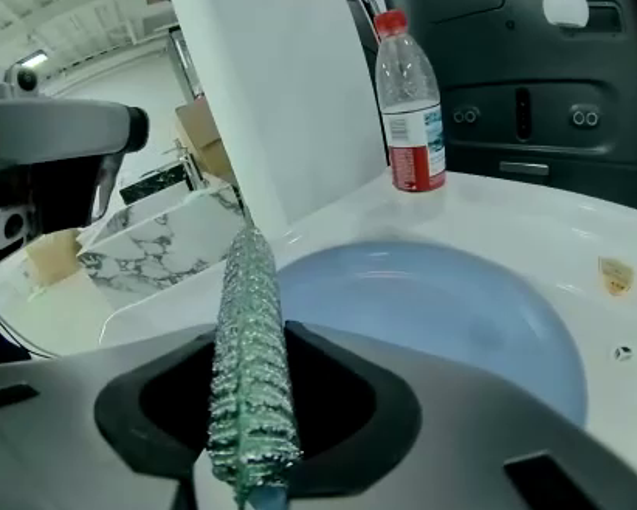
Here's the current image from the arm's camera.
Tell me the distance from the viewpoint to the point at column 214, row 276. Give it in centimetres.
approx. 25.6 cm

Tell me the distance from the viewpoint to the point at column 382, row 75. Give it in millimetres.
approx. 207 mm

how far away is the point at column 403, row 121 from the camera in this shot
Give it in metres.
approx. 0.217 m

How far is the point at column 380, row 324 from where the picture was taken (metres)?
approx. 0.203 m

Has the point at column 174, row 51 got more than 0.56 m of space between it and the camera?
yes

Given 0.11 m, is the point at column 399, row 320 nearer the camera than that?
no

